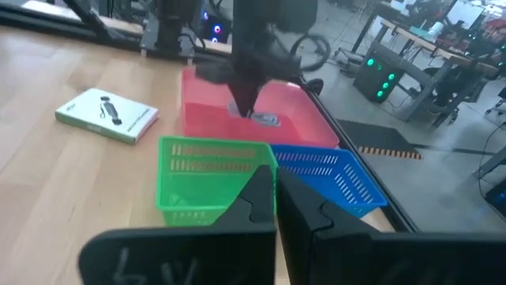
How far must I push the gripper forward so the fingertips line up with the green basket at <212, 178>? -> Along the gripper's pointing direction, the green basket at <212, 178> lies ahead of the fingertips by 231mm.
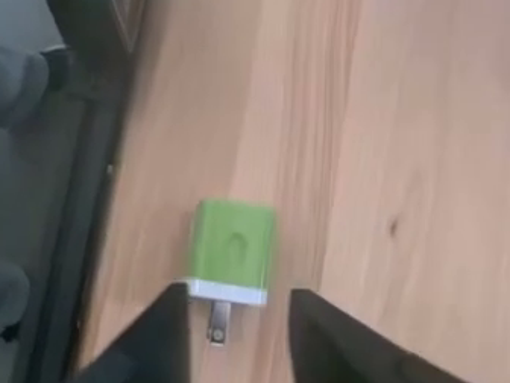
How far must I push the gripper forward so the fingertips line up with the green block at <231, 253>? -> Along the gripper's pointing direction, the green block at <231, 253> lies ahead of the fingertips by 78mm.
